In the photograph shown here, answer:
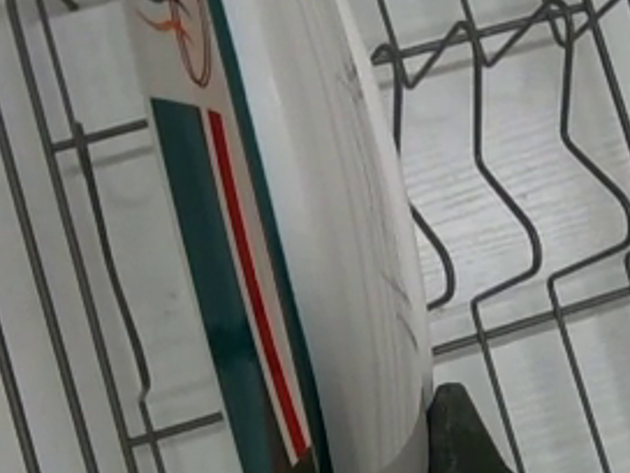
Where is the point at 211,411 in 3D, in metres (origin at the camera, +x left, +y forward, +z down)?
(0.038, 0.350, 0.066)

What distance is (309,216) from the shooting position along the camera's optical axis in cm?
8.7

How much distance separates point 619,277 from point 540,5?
0.11 meters

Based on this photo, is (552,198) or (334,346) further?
(552,198)

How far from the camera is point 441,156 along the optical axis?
1.176ft

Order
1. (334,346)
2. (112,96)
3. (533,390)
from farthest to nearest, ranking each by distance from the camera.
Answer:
(112,96) > (533,390) > (334,346)

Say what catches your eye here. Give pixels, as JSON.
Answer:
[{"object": "green-rimmed plate", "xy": [244, 188]}]

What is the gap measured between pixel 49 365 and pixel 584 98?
0.23 metres

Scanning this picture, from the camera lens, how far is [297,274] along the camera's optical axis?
0.09 metres

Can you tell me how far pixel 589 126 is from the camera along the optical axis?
357 millimetres

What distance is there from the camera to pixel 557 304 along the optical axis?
346mm

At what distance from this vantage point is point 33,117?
14.59 inches

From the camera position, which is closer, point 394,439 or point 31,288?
point 394,439

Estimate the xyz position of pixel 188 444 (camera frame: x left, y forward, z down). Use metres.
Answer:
(0.046, 0.348, 0.078)

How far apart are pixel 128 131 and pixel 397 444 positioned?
285 millimetres

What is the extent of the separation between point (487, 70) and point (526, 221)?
2.45 inches

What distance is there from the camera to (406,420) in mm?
104

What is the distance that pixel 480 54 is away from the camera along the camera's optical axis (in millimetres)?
362
